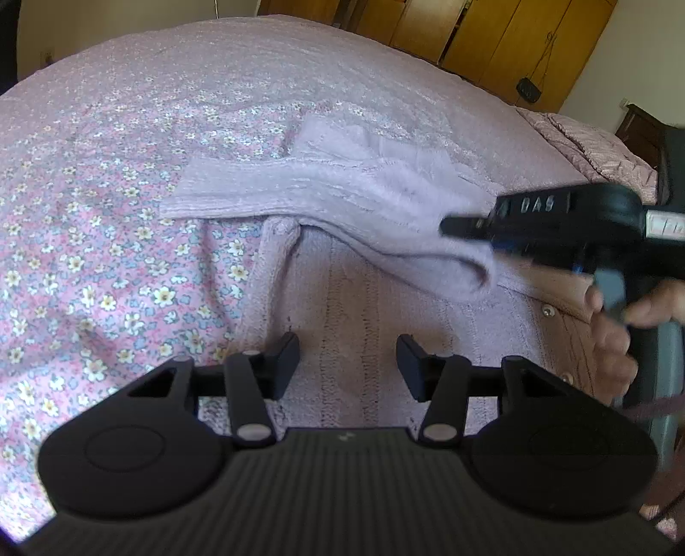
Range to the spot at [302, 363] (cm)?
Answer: 15.4cm
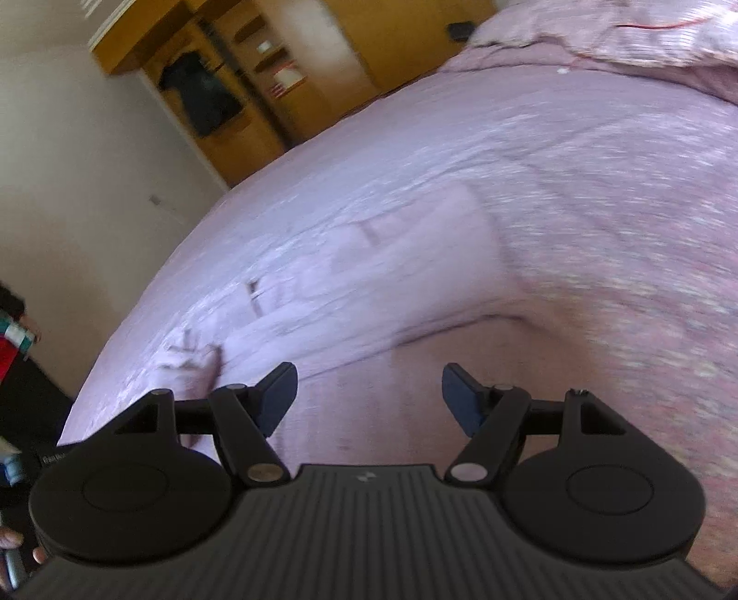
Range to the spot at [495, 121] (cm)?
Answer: 48.9cm
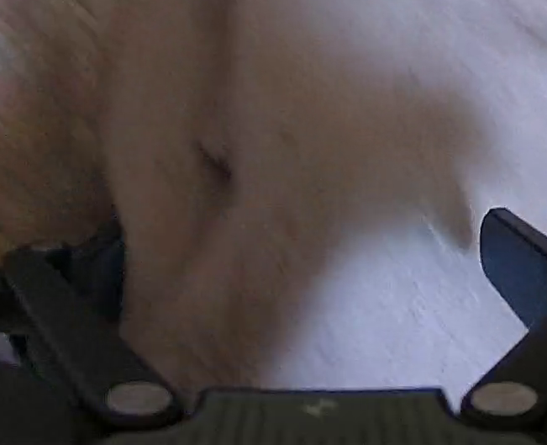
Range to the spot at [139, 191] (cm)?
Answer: 14.3cm
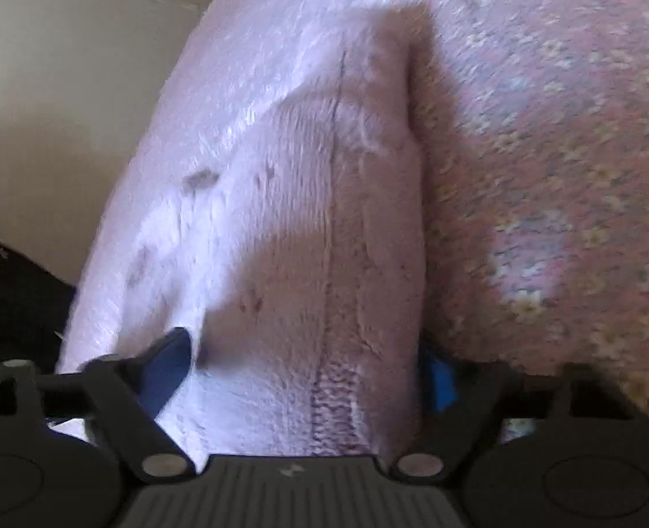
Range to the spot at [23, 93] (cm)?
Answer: 151.3cm
